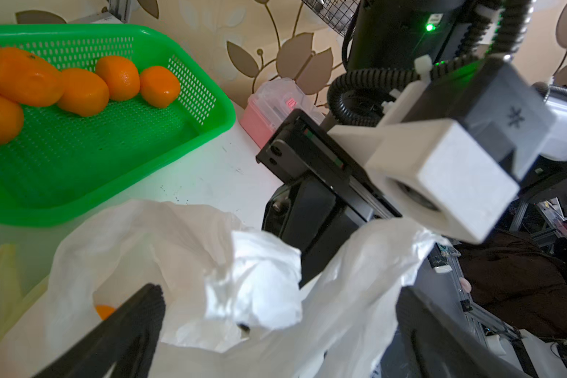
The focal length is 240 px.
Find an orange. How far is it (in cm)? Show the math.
Position in the image: (20, 76)
Edge pixels: (14, 100), (33, 54)
Size in the image = √((33 - 14)² + (100 - 54)²) = 50 px
True size ≈ 6.3 cm
Depth = focal length · true size / size in the image = 240 · 6.3 / 50 = 30.2 cm
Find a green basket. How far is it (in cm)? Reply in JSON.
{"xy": [34, 182], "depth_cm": 32.6}
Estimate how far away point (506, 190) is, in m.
0.072
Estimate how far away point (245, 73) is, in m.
0.692
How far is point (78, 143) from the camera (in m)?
0.383
